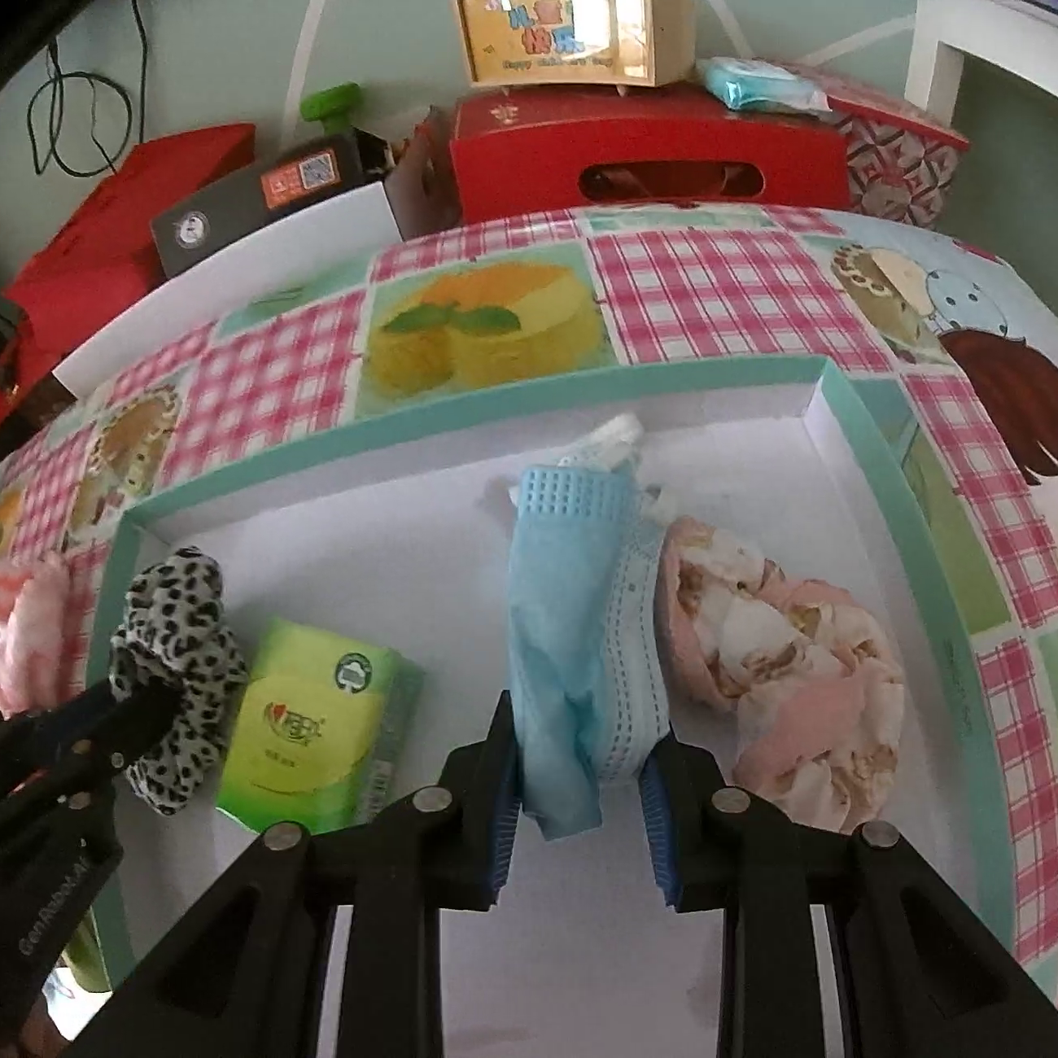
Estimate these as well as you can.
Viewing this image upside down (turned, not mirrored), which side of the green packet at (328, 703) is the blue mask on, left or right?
Left

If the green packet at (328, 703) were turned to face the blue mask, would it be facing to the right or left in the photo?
Right

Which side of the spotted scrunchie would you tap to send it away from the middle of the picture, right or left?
Right

